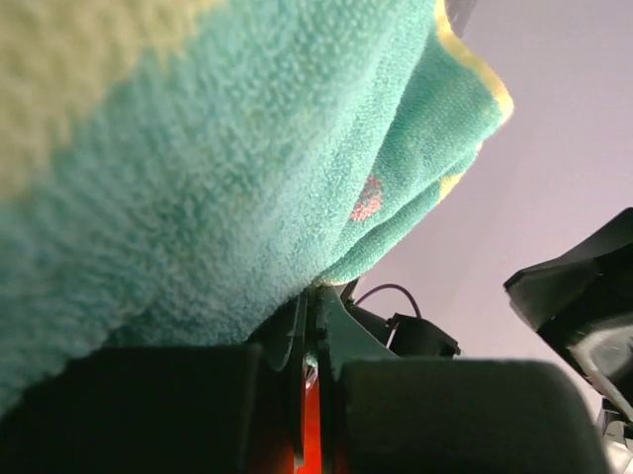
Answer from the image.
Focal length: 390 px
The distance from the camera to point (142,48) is 52 millimeters.
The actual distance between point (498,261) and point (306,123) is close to 729 millimeters.
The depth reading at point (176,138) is 62 millimeters.
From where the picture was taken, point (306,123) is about 89 millimeters away.
